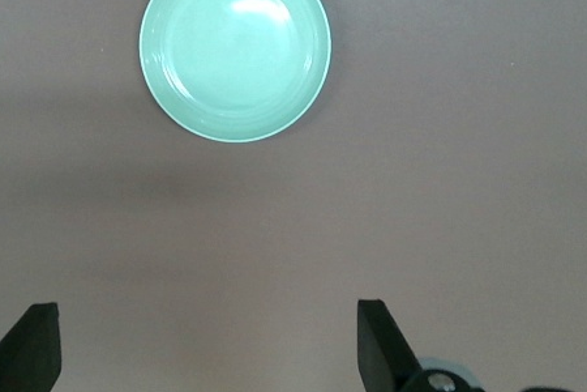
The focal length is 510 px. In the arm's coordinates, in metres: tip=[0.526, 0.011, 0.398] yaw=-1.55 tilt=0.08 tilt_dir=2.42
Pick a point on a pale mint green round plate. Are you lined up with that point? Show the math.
Pale mint green round plate: at (234, 32)
Going straight down, the gripper lands at: (248, 118)
Gap right in the picture ~ -0.014 m
Gap up in the picture ~ 0.091 m
Picture right, in the arm's axes = (cos(yaw), sin(yaw)) = (cos(-1.55), sin(-1.55)) = (0.021, -1.000)
Picture up, in the arm's axes = (-sin(yaw), cos(yaw)) = (1.000, 0.021)
Move = gap right * picture right + gap up * picture up = -0.014 * (0.021, -1.000) + 0.091 * (1.000, 0.021) = (0.091, 0.016) m
New position = tip + move = (0.526, 0.011) + (0.091, 0.016) = (0.617, 0.027) m
Length of the move = sqrt(0.091**2 + 0.016**2) = 0.092 m
Lined up (within 0.02 m)? 0.092 >= 0.02, so no
